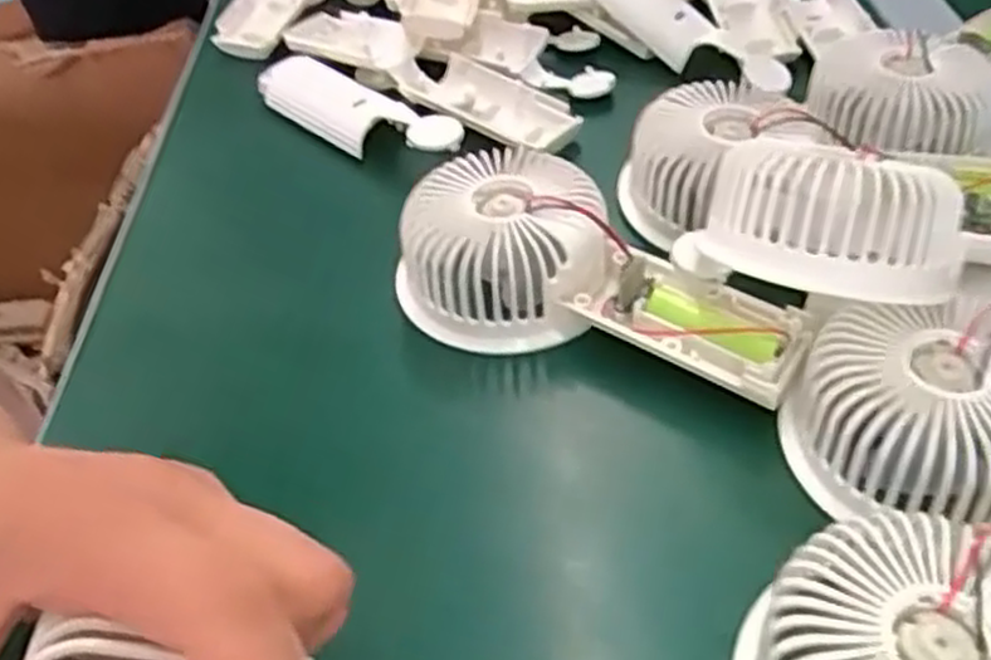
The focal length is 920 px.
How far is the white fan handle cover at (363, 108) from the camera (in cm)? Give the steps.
Edges: (265, 69), (456, 150)
True size ≈ 10.2 cm
Size in the image = √((456 − 265)² + (150 − 69)²) = 207 px
Depth = focal length × true size / size in the image = 920 × 10.2 / 207 = 45.3 cm
